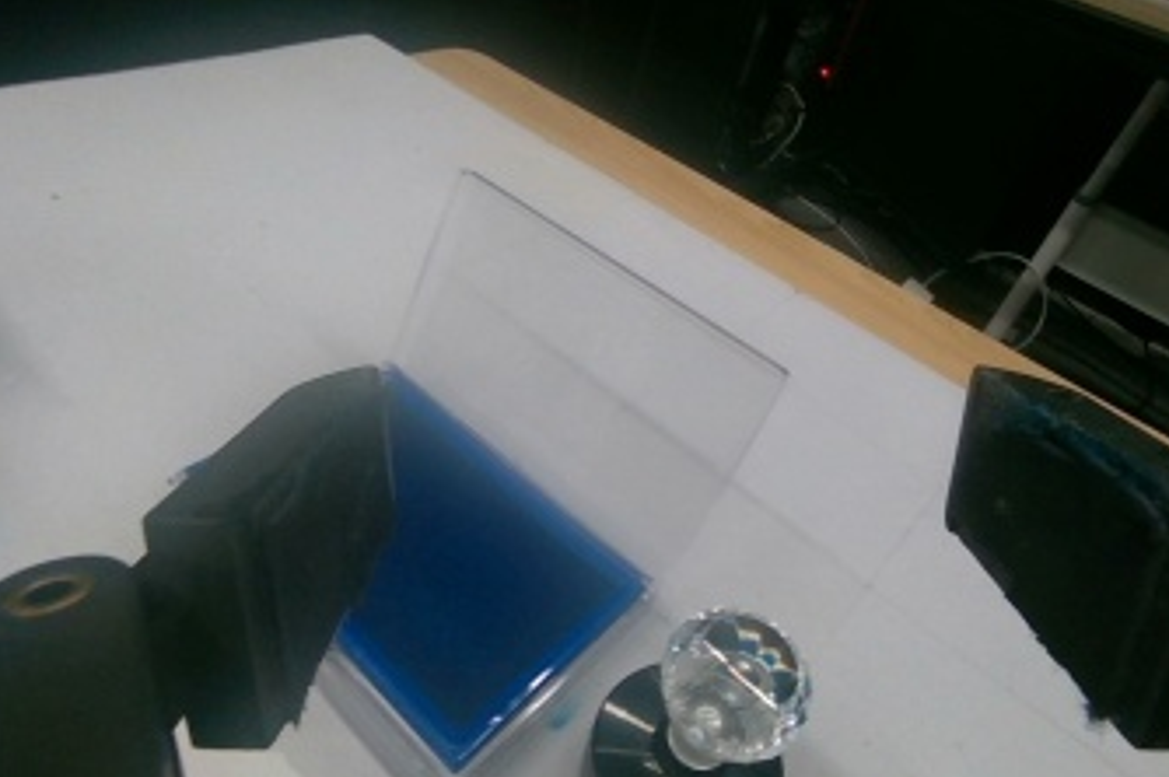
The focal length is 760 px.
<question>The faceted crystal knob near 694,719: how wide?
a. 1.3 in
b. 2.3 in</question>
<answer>a. 1.3 in</answer>
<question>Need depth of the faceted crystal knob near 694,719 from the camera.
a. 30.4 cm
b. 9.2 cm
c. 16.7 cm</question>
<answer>c. 16.7 cm</answer>
